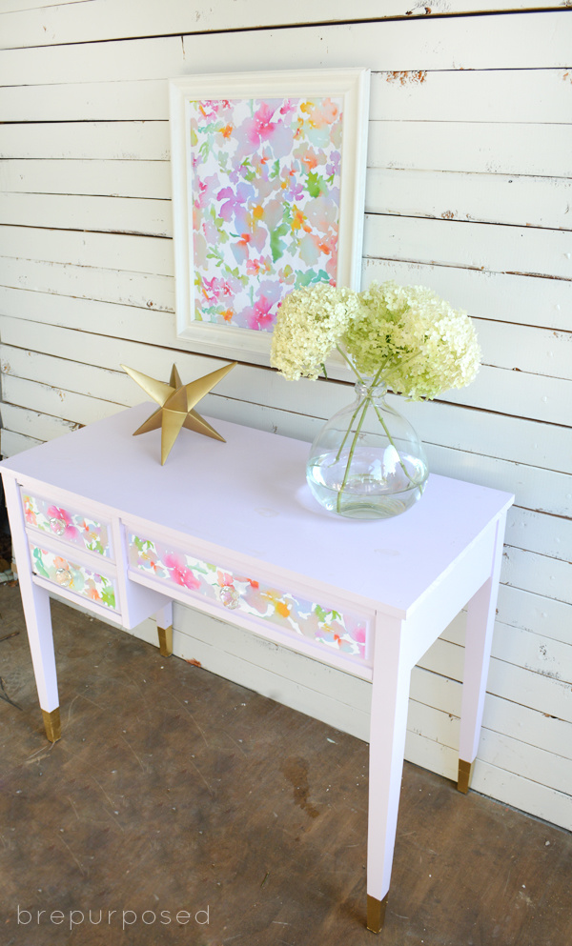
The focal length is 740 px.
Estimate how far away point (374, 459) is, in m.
1.377
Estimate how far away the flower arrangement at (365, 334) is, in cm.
126.2
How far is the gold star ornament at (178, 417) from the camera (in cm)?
168.2
